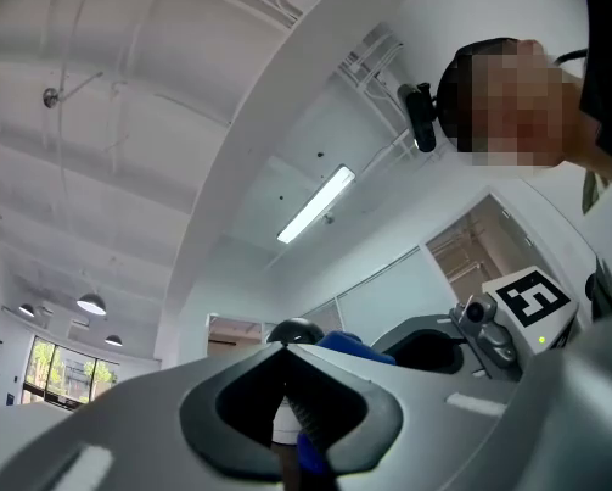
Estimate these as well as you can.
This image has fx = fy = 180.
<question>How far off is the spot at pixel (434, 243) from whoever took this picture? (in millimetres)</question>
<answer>Maybe 1868 mm.</answer>
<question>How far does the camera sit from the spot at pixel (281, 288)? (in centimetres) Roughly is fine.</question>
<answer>360 cm or so.</answer>
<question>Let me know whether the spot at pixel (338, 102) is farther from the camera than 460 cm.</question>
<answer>no</answer>
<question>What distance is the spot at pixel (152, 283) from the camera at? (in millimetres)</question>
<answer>The spot at pixel (152, 283) sits about 3173 mm away.</answer>
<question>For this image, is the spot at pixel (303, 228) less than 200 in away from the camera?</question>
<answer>yes</answer>
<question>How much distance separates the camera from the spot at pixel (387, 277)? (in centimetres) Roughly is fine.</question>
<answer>It's about 220 cm away.</answer>
